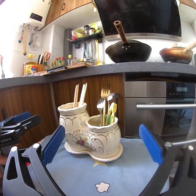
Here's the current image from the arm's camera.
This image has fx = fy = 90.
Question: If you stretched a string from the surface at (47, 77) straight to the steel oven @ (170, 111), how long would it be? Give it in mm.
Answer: 717

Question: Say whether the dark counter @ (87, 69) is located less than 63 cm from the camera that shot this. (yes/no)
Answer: yes

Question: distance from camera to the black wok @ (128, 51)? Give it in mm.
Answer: 508

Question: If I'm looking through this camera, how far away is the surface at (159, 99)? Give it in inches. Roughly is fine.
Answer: 14

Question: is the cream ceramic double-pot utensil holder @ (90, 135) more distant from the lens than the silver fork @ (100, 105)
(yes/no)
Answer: no

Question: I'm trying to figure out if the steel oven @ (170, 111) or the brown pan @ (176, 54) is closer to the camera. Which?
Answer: steel oven

